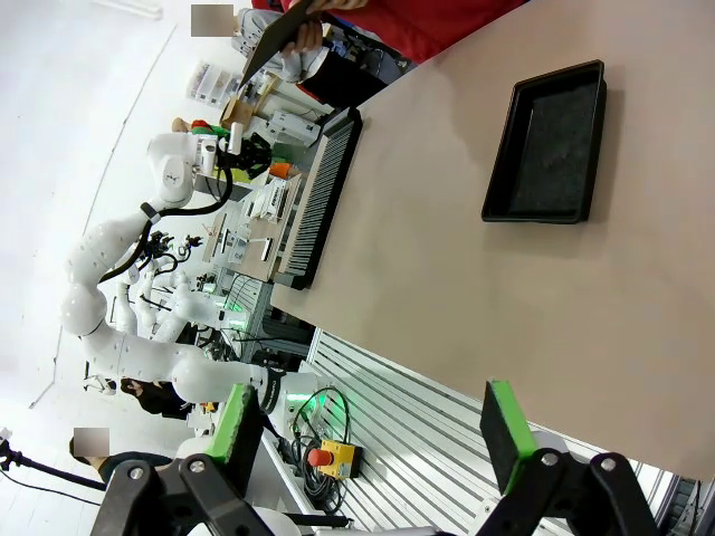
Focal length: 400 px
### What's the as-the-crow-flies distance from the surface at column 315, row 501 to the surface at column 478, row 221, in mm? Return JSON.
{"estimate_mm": 800}

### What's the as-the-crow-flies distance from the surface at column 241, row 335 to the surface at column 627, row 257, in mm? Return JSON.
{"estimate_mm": 2002}

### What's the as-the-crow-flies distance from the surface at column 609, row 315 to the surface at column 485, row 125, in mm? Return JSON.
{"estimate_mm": 341}

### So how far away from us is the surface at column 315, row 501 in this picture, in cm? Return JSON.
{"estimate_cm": 90.2}

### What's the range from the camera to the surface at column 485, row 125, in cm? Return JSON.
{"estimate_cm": 52.9}

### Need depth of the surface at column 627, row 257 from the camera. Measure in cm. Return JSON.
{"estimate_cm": 29.5}

